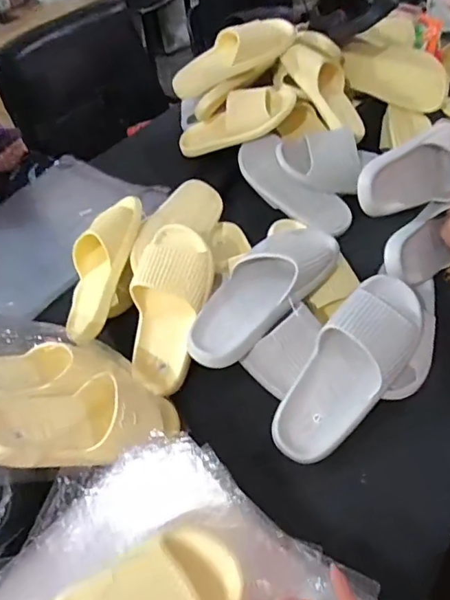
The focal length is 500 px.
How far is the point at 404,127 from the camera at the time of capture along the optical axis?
3.484 feet

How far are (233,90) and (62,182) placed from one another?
409 mm

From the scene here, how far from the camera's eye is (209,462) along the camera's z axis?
0.515 metres

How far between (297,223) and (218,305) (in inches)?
11.18

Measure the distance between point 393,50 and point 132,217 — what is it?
658 millimetres

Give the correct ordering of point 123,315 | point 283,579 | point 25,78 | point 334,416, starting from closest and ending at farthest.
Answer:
1. point 283,579
2. point 334,416
3. point 123,315
4. point 25,78

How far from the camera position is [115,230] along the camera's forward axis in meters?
0.757

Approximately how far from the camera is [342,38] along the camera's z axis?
1.055 meters

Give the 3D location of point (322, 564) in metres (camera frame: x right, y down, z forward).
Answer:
(0.099, 0.270, 0.500)

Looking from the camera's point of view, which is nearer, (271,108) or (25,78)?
(271,108)

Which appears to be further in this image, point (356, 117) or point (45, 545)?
point (356, 117)

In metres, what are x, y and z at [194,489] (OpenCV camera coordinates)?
(-0.032, 0.196, 0.515)

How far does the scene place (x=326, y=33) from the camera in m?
1.026

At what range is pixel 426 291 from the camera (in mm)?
783

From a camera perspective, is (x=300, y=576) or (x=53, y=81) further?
(x=53, y=81)

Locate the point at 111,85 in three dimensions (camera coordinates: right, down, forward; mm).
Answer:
(-324, -613, 1446)

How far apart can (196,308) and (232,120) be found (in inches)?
17.78

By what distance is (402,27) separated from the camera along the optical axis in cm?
115.7

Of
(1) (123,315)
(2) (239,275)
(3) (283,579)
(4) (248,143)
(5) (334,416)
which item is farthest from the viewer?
(4) (248,143)

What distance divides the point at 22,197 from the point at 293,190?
0.582 metres

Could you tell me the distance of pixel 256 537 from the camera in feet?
1.611

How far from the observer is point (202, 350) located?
0.666 meters

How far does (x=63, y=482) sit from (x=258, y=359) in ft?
0.945
